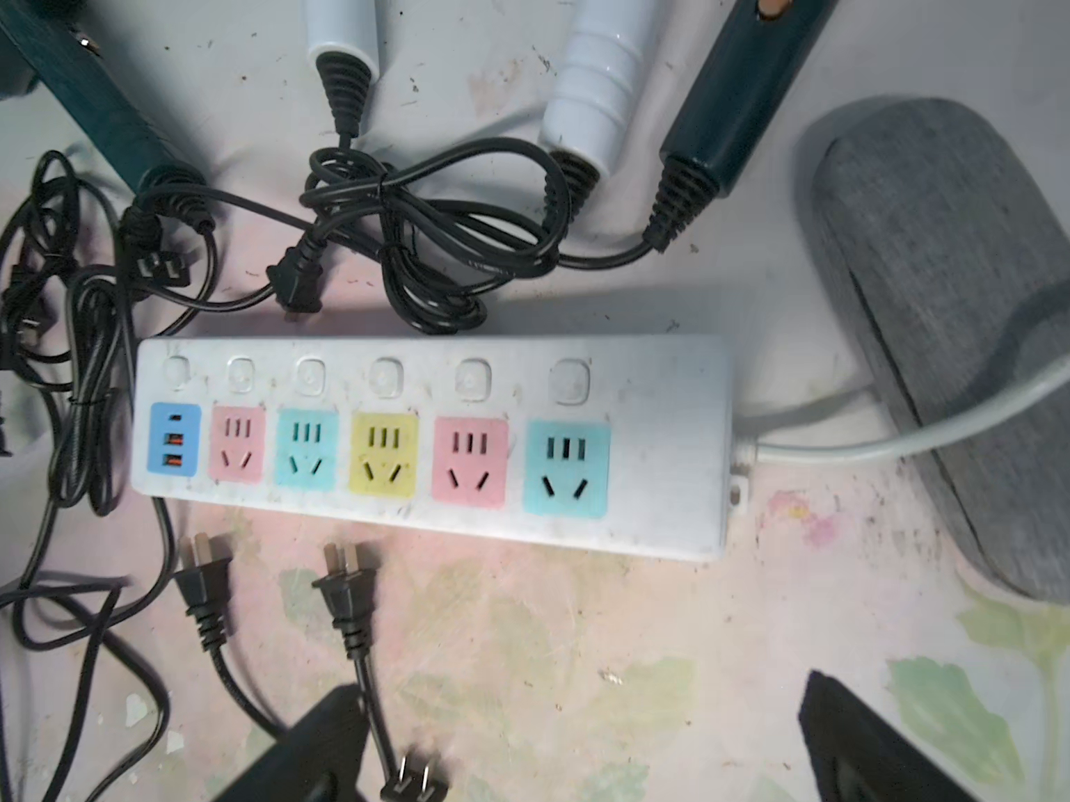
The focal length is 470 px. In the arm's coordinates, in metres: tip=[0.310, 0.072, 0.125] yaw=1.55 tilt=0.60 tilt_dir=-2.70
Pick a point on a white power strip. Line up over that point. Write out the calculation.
White power strip: pixel (431, 439)
Spot straight below the gripper: (649, 573)
Gap right in the picture ≈ -0.087 m
Gap up in the picture ≈ 0.052 m
Picture right, in the arm's axes = (cos(yaw), sin(yaw)) = (cos(1.55), sin(1.55)) = (0.021, 1.000)
Picture up, in the arm's axes = (-sin(yaw), cos(yaw)) = (-1.000, 0.021)
Move = gap right × picture right + gap up × picture up = -0.087 × (0.021, 1.000) + 0.052 × (-1.000, 0.021) = (-0.054, -0.086) m
New position = tip + move = (0.310, 0.072) + (-0.054, -0.086) = (0.256, -0.014) m
Length of the move = √((-0.054)² + (-0.086)²) = 0.102 m
Lined up before moving (within 0.02 m)? 0.102 ≥ 0.02, so no
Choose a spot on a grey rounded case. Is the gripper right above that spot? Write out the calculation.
Grey rounded case: pixel (981, 346)
Spot straight below the gripper: (649, 573)
Gap right in the picture ≈ 0.105 m
Gap up in the picture ≈ 0.079 m
Picture right, in the arm's axes = (cos(yaw), sin(yaw)) = (cos(1.55), sin(1.55)) = (0.021, 1.000)
Picture up, in the arm's axes = (-sin(yaw), cos(yaw)) = (-1.000, 0.021)
Move = gap right × picture right + gap up × picture up = 0.105 × (0.021, 1.000) + 0.079 × (-1.000, 0.021) = (-0.077, 0.107) m
New position = tip + move = (0.310, 0.072) + (-0.077, 0.107) = (0.233, 0.179) m
Length of the move = √((-0.077)² + 0.107²) = 0.132 m
Lined up (within 0.02 m)? 0.132 ≥ 0.02, so no
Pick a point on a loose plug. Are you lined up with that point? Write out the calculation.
Loose plug: pixel (410, 791)
Spot straight below the gripper: (649, 573)
Gap right in the picture ≈ -0.113 m
Gap up in the picture ≈ -0.103 m
Picture right, in the arm's axes = (cos(yaw), sin(yaw)) = (cos(1.55), sin(1.55)) = (0.021, 1.000)
Picture up, in the arm's axes = (-sin(yaw), cos(yaw)) = (-1.000, 0.021)
Move = gap right × picture right + gap up × picture up = -0.113 × (0.021, 1.000) + (-0.103) × (-1.000, 0.021) = (0.101, -0.115) m
New position = tip + move = (0.310, 0.072) + (0.101, -0.115) = (0.411, -0.043) m
Length of the move = √(0.101² + (-0.115)²) = 0.153 m
Lined up (within 0.02 m)? 0.153 ≥ 0.02, so no
